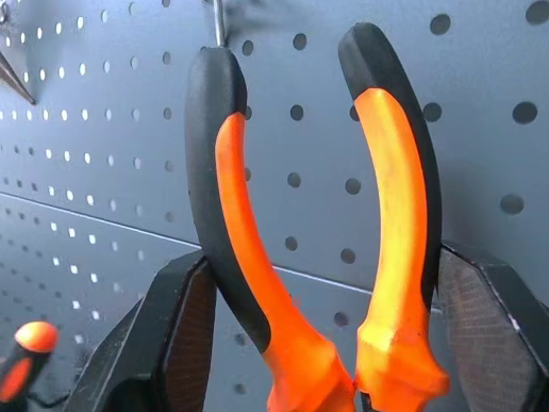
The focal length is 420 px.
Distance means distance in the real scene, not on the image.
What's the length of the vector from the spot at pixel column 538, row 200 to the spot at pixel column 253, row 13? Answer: roughly 0.120 m
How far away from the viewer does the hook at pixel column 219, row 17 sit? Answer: roughly 0.169 m
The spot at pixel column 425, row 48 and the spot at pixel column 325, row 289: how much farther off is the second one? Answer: roughly 0.030 m
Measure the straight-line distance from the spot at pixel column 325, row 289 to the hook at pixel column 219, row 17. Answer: roughly 0.114 m
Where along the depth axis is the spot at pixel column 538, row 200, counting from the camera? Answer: roughly 0.112 m
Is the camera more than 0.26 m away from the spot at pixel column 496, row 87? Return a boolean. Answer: false
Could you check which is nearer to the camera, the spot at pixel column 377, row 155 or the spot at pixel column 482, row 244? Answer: the spot at pixel column 377, row 155
